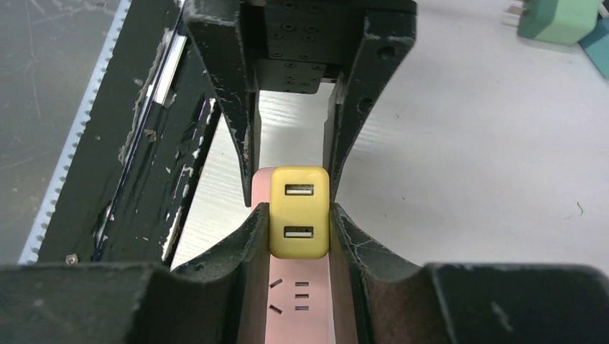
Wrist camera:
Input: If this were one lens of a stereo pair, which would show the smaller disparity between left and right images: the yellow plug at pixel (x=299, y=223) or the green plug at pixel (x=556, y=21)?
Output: the green plug
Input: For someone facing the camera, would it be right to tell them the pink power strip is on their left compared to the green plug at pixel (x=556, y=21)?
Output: no
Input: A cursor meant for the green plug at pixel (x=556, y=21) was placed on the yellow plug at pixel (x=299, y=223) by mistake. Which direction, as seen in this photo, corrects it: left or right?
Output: right
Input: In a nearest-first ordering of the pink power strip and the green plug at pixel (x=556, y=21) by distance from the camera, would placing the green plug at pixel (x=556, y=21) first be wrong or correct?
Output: wrong
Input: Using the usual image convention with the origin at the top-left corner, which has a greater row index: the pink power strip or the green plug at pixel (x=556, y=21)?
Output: the pink power strip
